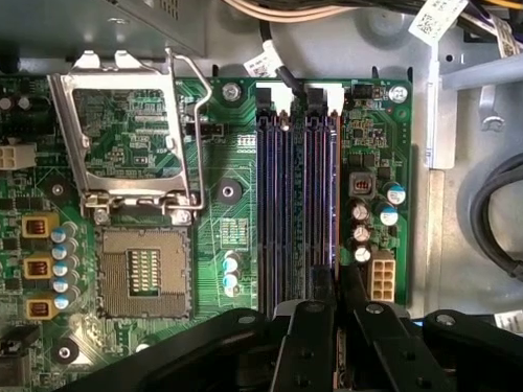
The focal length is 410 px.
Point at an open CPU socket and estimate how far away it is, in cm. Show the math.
Position in the image: (143, 267)
Endpoints: (98, 272), (189, 272)
Size in pixels = 189 − 98 = 91 px
Actual size ≈ 4.0 cm
Distance from the camera = focal length × actual size / size in pixels = 410 × 4.0 / 91 = 18.0 cm
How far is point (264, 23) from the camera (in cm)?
17.9
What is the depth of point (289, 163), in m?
0.171
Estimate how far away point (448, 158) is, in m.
0.189
